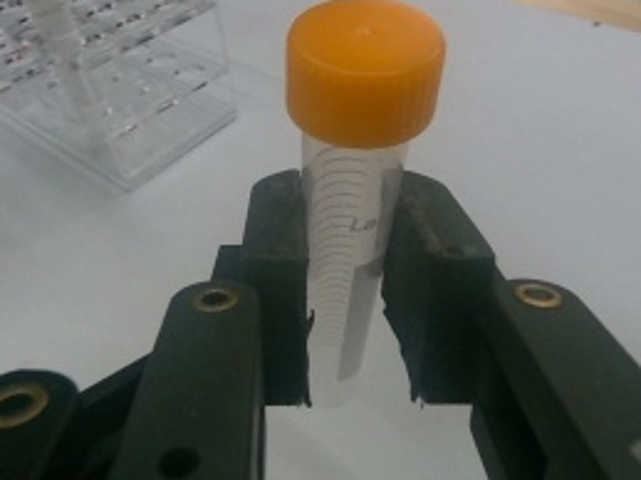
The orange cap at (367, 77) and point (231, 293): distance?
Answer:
33 millimetres
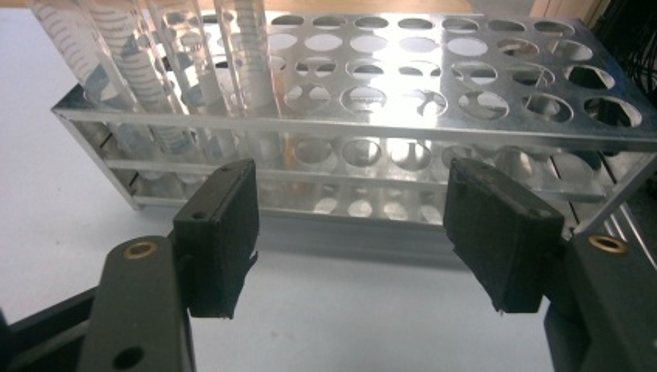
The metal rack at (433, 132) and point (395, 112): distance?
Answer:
17 millimetres
